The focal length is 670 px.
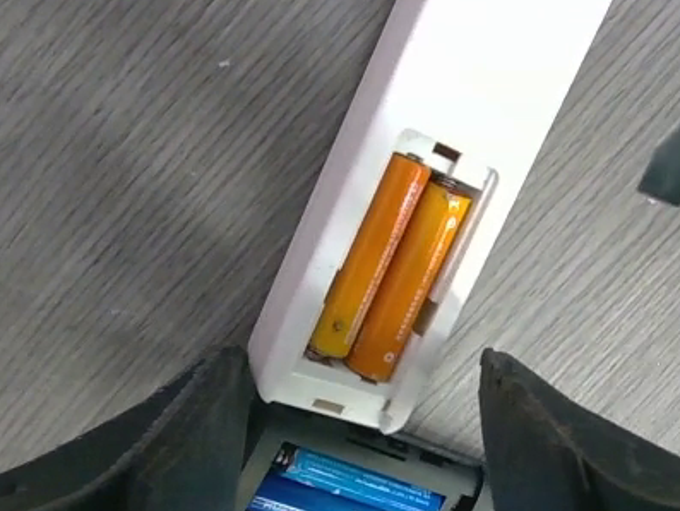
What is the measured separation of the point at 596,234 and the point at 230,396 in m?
0.101

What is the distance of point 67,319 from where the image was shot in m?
0.142

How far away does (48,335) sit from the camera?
14.2cm

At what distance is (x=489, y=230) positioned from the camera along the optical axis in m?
0.137

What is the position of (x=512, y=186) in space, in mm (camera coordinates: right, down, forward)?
(35, -14, 135)

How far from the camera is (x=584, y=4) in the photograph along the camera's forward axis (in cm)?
12.8

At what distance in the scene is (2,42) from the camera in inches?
4.91

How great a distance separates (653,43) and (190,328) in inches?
4.98

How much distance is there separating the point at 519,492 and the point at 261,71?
0.305 feet

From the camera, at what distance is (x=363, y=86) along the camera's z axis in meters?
0.137

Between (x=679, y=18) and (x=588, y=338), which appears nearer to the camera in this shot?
(x=679, y=18)

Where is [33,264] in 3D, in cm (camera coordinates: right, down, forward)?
(-6.1, 0.2, 13.7)

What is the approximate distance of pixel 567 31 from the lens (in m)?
0.129

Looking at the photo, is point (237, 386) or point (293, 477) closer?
point (237, 386)

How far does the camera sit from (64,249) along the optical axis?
0.452ft

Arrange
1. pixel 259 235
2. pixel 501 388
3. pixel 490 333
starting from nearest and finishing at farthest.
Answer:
pixel 501 388, pixel 259 235, pixel 490 333

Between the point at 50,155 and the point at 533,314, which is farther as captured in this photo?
the point at 533,314

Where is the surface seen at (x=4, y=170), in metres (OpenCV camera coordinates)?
(-0.063, -0.016, 0.131)

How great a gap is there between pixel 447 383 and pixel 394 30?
8.8 cm

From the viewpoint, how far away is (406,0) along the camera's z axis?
13.0 centimetres

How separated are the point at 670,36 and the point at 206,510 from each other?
14.6cm

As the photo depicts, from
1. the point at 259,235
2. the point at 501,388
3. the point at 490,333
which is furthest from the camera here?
the point at 490,333

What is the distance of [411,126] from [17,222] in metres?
0.079
